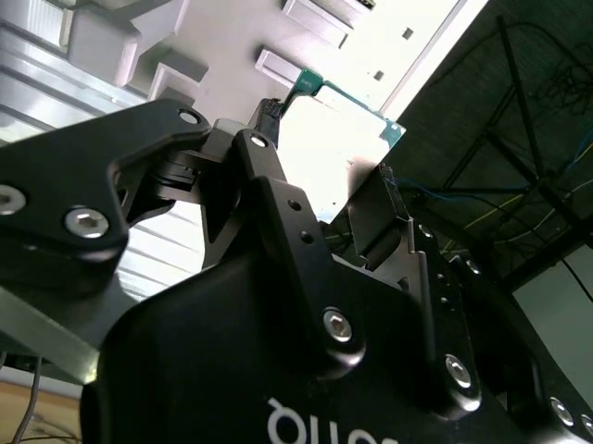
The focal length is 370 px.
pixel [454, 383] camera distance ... 7 cm
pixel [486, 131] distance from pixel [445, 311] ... 130 cm
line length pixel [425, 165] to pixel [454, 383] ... 132 cm
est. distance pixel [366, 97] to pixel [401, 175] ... 104 cm
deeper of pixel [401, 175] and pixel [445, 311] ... pixel [401, 175]
